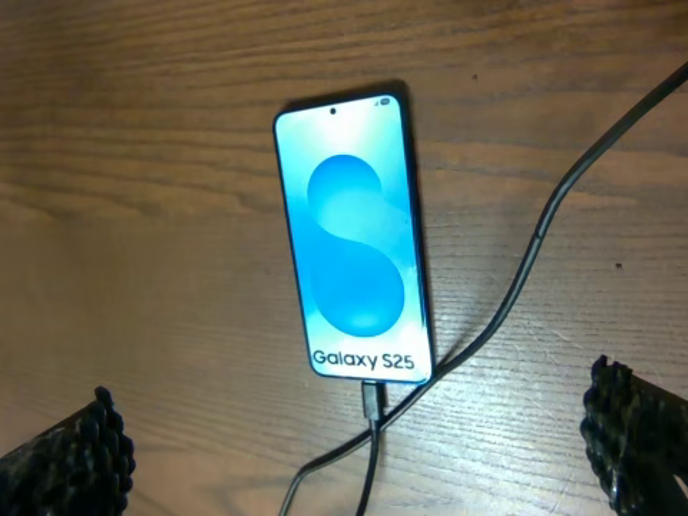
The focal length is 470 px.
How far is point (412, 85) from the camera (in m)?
0.232
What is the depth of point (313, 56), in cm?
24.6
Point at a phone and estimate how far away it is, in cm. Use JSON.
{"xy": [341, 134], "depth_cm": 24.2}
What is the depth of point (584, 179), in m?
0.214
